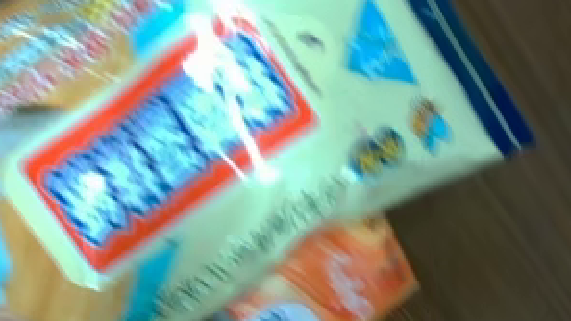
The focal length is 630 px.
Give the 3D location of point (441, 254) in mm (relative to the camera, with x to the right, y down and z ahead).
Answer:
(68, 43, 292)

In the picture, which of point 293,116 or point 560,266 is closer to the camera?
point 293,116

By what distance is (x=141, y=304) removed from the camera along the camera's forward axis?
0.595 feet

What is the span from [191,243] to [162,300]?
0.020 meters

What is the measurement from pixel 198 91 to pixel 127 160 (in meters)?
0.029

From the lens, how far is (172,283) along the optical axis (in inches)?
7.18

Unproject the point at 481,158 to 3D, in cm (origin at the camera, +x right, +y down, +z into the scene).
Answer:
(6.7, 0.0, 23.3)

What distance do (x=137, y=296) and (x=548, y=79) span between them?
9.11 inches

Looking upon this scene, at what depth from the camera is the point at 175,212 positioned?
18.3cm

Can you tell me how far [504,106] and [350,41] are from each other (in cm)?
6.8

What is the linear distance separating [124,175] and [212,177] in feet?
0.086

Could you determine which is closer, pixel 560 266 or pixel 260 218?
pixel 260 218

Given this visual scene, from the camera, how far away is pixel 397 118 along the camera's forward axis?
0.684 ft

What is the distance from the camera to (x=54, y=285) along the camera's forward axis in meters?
0.175

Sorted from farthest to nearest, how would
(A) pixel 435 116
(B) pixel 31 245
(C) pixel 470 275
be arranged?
1. (C) pixel 470 275
2. (A) pixel 435 116
3. (B) pixel 31 245

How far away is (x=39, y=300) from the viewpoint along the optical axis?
173mm

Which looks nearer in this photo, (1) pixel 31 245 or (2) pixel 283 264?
(1) pixel 31 245

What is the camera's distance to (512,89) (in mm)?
309

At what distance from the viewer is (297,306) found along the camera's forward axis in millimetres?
213

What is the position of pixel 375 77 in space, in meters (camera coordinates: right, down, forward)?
(0.027, -0.026, 0.206)

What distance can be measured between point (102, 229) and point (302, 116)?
6.9 centimetres

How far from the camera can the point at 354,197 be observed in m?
0.200

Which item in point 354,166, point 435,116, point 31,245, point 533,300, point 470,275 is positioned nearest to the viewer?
point 31,245
